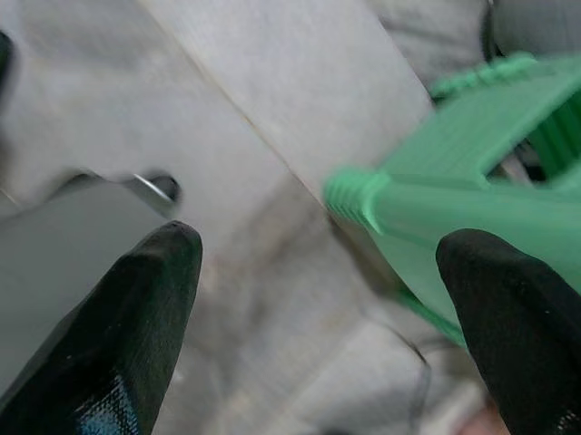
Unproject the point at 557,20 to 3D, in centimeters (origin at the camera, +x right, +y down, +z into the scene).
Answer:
(44.9, -32.8, 61.5)

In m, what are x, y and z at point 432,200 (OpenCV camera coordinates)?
(0.169, -0.018, 0.436)

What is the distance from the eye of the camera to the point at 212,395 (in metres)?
0.670

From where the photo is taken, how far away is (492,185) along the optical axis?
1.272 ft

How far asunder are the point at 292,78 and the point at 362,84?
135 millimetres

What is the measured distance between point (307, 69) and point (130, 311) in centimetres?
64.1

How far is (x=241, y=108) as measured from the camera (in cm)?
61.1

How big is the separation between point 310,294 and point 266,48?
442mm

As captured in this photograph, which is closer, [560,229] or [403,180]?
[560,229]

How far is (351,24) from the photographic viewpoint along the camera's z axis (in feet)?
2.140

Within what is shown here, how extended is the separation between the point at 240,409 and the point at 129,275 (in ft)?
2.347

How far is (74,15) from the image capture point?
0.531 m

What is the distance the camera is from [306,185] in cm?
65.7

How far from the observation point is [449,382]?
0.820 metres

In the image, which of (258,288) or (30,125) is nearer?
(30,125)

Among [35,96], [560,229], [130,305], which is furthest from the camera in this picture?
[35,96]

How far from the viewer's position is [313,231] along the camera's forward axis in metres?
0.671

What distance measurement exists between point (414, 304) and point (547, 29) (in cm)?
52.8

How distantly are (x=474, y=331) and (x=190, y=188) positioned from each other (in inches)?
22.30

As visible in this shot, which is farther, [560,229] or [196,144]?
[196,144]

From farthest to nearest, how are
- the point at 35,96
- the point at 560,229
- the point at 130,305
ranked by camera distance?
the point at 35,96 → the point at 560,229 → the point at 130,305

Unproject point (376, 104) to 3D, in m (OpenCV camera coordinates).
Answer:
(0.161, -0.207, 0.684)

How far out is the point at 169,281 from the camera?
0.077 m
